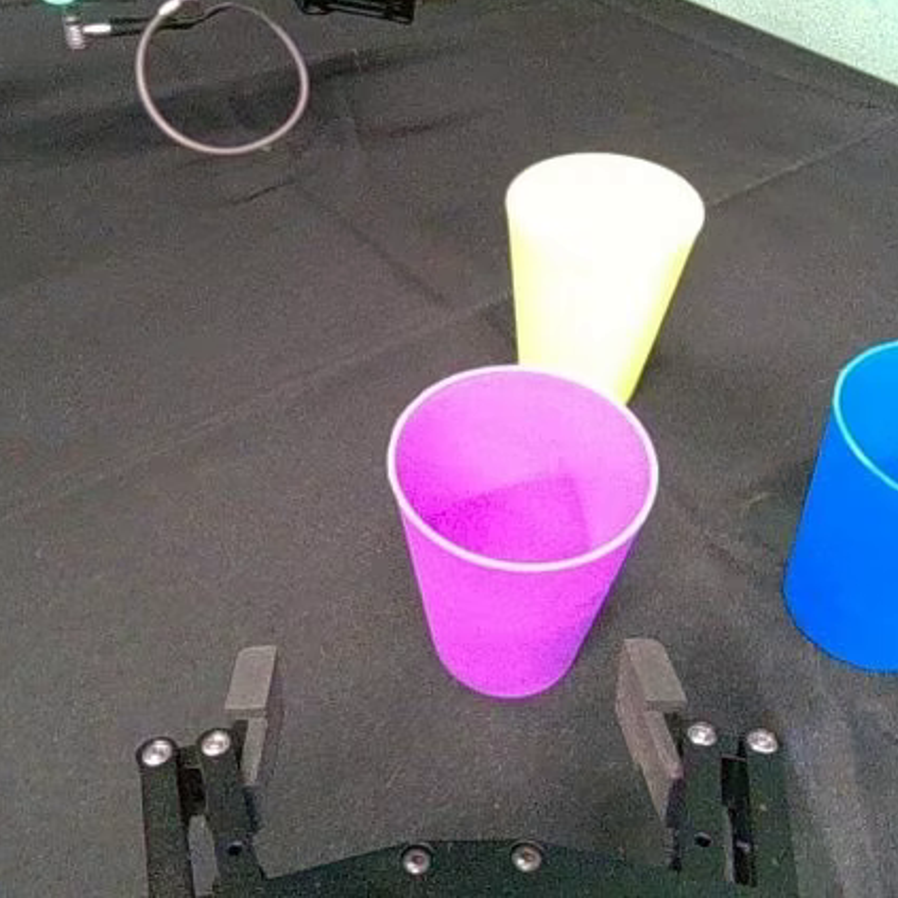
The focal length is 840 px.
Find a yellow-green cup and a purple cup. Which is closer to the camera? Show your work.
Yellow-green cup: at (603, 228), depth ≈ 29.0 cm
Purple cup: at (523, 474), depth ≈ 24.5 cm
Compare the depths: 24.5 < 29.0
Closer to the camera: purple cup
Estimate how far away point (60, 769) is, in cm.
23.2
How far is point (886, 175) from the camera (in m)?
0.434
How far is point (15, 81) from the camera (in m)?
0.554
